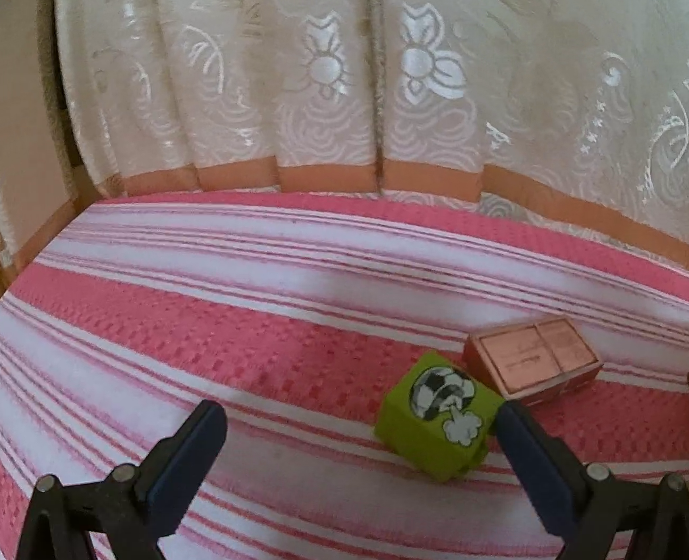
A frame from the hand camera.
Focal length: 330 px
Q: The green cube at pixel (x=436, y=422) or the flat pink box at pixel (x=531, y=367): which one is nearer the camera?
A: green cube
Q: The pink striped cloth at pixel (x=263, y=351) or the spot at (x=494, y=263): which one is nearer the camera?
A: pink striped cloth at pixel (x=263, y=351)
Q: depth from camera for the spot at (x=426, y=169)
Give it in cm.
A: 26.1
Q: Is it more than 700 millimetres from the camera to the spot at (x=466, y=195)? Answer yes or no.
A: no
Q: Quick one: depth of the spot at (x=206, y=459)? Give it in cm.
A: 8.3
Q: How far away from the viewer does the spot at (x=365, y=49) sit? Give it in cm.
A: 20.2
